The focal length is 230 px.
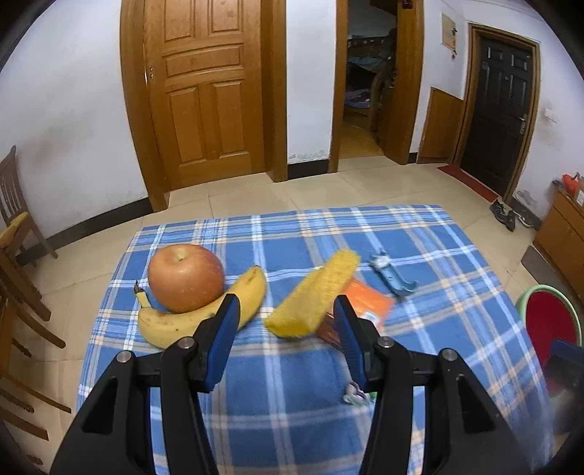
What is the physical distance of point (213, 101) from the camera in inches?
48.91

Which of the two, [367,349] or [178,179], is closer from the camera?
[367,349]

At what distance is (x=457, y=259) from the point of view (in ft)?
0.839

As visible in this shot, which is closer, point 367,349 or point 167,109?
point 367,349

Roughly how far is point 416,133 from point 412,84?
1.745 ft

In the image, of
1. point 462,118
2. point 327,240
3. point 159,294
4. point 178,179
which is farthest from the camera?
point 462,118

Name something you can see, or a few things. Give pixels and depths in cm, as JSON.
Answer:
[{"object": "plaid cloth", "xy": [292, 365], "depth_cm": 17.1}]

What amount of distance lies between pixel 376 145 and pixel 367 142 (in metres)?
0.122

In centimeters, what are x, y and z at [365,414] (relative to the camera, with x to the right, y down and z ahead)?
(6.1, 14.0, 13.4)

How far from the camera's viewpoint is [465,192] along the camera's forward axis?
163.6 cm

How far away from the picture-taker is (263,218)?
32.5cm

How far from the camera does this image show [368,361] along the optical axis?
0.226 feet

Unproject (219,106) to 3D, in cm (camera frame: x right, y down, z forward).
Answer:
(-48.0, -92.8, 128.4)

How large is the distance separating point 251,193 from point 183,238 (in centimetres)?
123.4

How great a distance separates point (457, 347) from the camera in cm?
16.6

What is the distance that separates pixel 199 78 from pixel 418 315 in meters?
1.634

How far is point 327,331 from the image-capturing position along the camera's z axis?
175 millimetres

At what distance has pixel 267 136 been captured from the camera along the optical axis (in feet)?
4.869
